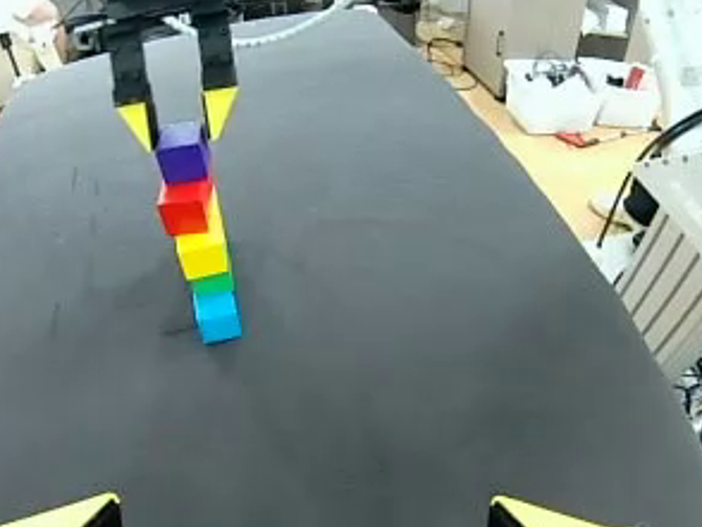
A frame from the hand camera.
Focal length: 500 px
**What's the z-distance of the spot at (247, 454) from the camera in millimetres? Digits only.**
320

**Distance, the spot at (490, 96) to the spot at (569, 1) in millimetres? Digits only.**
607

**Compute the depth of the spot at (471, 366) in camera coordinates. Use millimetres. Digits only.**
372

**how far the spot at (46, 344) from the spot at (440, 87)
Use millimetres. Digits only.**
582

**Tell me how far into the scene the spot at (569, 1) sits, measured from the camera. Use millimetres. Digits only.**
1824

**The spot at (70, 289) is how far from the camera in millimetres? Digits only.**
417

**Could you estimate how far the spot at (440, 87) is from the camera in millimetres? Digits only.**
671

